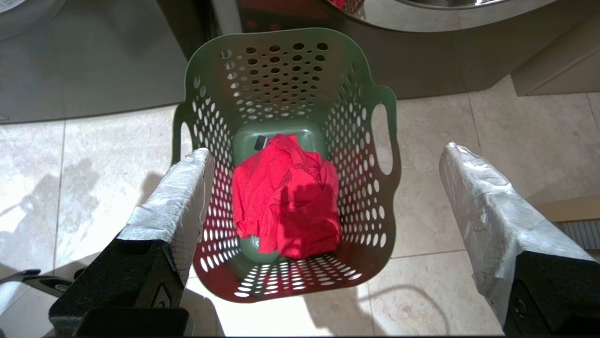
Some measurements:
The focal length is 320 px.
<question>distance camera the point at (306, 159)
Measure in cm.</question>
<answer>about 65.4 centimetres</answer>
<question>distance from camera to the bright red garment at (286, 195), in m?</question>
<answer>about 0.624 metres</answer>
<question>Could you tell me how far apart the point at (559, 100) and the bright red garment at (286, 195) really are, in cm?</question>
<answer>about 74.3 centimetres</answer>
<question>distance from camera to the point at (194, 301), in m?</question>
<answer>about 0.641 metres</answer>
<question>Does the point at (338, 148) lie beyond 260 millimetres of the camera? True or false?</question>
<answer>true</answer>
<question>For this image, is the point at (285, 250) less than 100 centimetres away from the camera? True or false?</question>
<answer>true</answer>
